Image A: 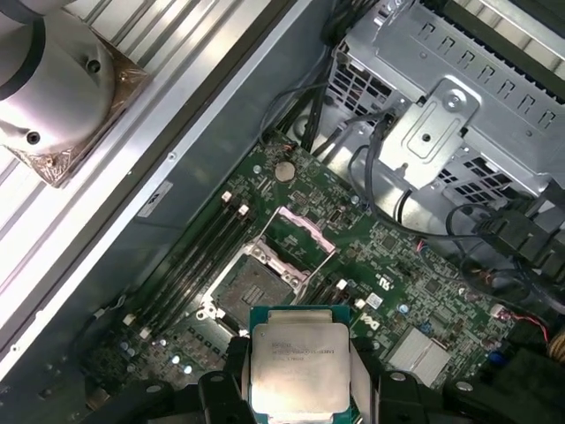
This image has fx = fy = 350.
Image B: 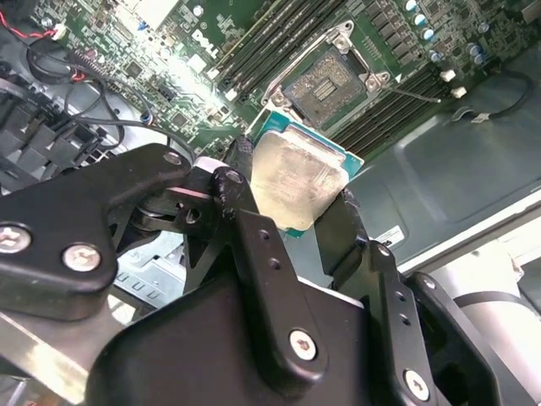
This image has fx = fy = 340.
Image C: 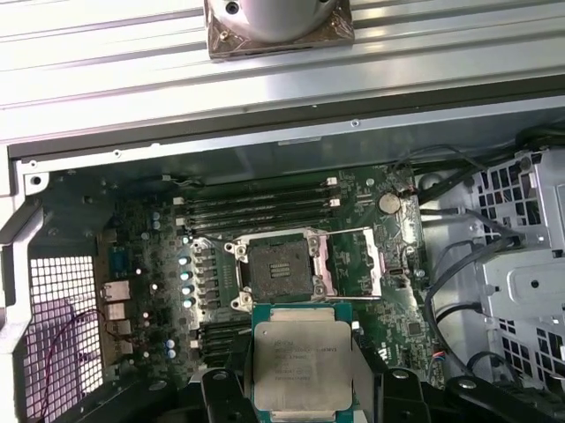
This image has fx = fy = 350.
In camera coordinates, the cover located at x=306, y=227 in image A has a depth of 34.2 cm.
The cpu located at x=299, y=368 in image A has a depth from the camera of 15.2 cm.
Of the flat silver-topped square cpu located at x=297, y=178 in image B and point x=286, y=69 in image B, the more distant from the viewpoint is point x=286, y=69 in image B.
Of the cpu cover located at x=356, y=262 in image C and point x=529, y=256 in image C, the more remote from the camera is the cpu cover located at x=356, y=262 in image C.
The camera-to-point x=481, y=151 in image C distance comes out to 33.7 cm.
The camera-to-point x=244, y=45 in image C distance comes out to 37.4 cm.
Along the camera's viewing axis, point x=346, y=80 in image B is 29.9 cm out.
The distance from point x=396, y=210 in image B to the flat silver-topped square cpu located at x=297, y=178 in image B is 16.9 cm.
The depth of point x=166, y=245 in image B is 31.3 cm.
